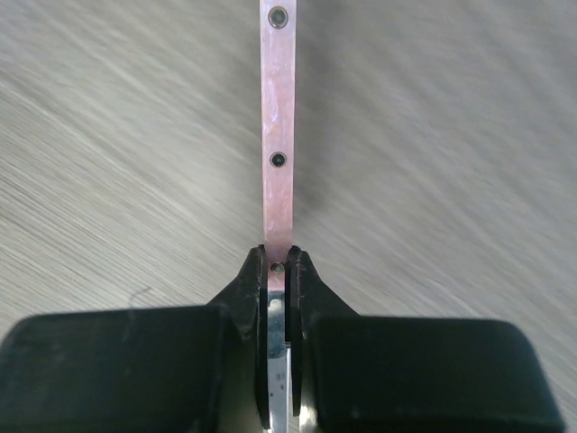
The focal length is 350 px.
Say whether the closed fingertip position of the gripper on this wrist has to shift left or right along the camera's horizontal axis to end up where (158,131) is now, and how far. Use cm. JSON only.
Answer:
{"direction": "left", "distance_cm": 5.5}

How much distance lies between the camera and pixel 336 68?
14.5cm

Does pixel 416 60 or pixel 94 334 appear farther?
pixel 416 60

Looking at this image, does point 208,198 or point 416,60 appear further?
point 208,198

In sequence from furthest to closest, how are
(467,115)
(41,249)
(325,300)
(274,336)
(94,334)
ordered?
(41,249) → (467,115) → (274,336) → (325,300) → (94,334)

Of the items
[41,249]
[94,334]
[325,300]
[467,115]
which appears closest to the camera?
[94,334]

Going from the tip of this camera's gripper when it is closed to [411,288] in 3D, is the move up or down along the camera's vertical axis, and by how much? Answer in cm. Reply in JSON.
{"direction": "down", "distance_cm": 2.1}

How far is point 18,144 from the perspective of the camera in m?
0.158

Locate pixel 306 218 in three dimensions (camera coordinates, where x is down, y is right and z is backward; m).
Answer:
(0.001, 0.008, -0.174)

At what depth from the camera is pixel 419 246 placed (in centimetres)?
18.1

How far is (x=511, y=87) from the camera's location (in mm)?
148

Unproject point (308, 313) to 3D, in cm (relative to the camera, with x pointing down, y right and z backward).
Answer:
(2.2, 0.4, -7.9)

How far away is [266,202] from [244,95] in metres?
0.050

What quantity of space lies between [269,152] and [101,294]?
0.135 m

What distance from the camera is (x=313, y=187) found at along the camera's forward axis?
167 mm

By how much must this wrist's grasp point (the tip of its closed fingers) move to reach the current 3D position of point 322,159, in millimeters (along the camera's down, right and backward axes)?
(-44, 18, -12)

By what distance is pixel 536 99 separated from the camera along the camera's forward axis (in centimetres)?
15.1

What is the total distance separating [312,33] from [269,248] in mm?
87

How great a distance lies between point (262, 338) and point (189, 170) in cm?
9.3

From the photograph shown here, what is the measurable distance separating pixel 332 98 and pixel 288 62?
42 mm

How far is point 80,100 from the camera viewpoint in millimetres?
150

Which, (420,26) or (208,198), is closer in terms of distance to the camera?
(420,26)

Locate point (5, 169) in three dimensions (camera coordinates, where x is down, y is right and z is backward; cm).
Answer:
(-2.2, -13.2, -16.3)

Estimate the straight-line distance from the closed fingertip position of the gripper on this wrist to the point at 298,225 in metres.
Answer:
0.030

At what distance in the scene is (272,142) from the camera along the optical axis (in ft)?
0.407

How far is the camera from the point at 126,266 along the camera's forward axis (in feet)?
0.608

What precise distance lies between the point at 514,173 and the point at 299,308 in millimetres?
137
